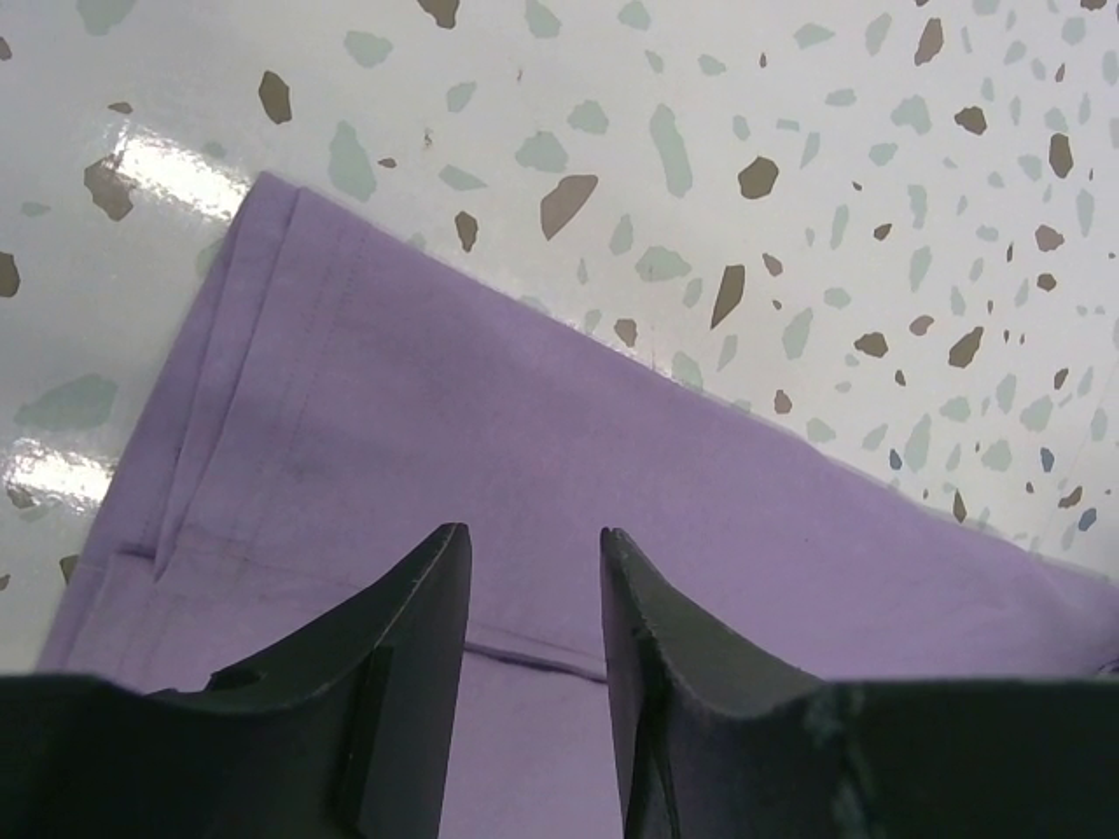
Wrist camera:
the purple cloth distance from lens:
8.4in
